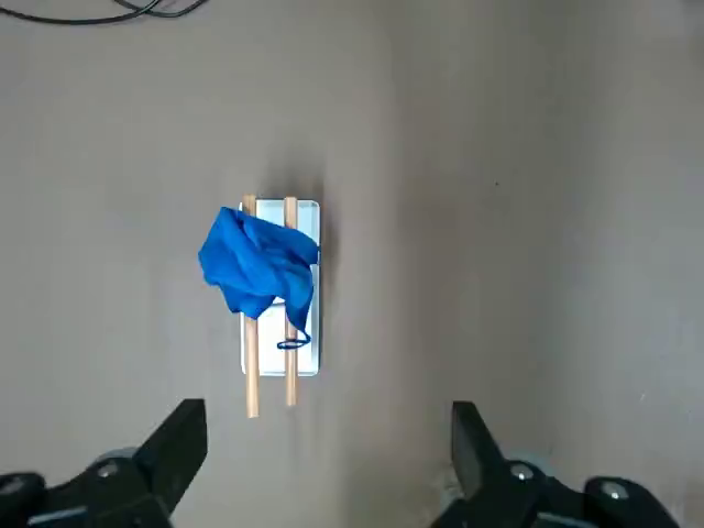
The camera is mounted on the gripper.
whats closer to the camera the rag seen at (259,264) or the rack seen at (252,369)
The rag
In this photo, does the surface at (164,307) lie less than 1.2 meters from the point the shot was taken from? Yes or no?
Yes
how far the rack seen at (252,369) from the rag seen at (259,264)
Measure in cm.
14 centimeters
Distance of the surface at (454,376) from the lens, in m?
0.60 meters
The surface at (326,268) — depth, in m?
0.58 meters
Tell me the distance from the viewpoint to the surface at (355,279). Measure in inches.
23 inches
